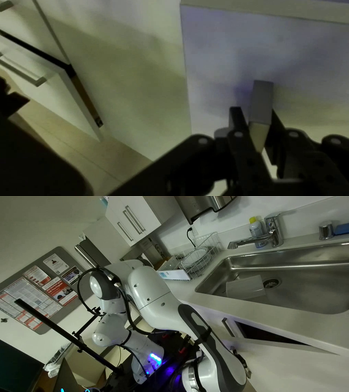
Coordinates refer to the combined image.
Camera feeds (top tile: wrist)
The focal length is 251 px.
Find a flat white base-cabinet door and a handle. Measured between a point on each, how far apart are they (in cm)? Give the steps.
Flat white base-cabinet door: pixel (302, 57), depth ≈ 14.3 cm
Handle: pixel (261, 100), depth ≈ 14.9 cm
Offset across the image ≈ 3.3 cm
Depth offset = 14.9 - 14.3 = 0.6 cm
Distance = sqrt(offset across the image^2 + depth offset^2) = sqrt(3.3^2 + 0.6^2) = 3.4 cm
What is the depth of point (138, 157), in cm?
99.8
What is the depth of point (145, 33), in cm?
40.1
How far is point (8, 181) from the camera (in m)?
0.15
